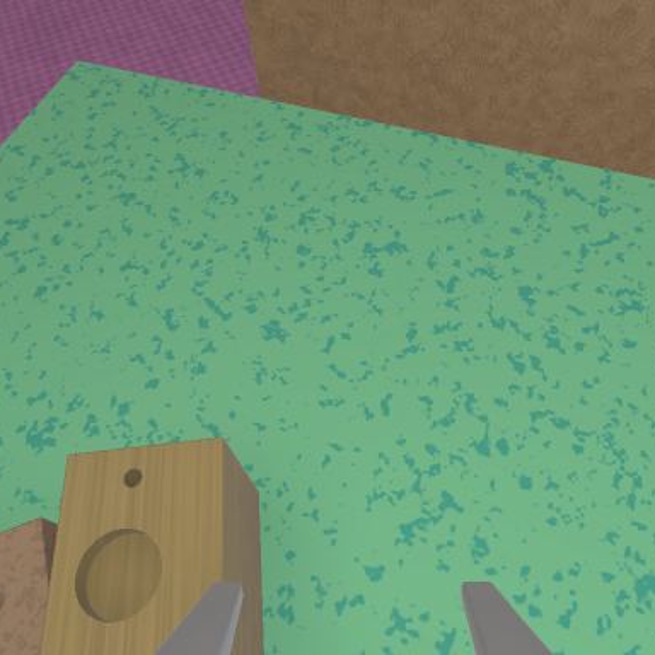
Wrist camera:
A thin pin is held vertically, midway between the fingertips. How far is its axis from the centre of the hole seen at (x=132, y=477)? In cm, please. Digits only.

6.6

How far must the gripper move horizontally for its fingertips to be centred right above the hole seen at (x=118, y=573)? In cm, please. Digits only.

5.9

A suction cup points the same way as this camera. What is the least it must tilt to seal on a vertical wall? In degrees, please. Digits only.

60

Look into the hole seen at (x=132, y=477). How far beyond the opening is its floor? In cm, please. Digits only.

0.9

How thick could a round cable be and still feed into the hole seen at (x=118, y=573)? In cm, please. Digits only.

2.2

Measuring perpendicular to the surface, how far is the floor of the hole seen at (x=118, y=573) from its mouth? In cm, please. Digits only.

0.6

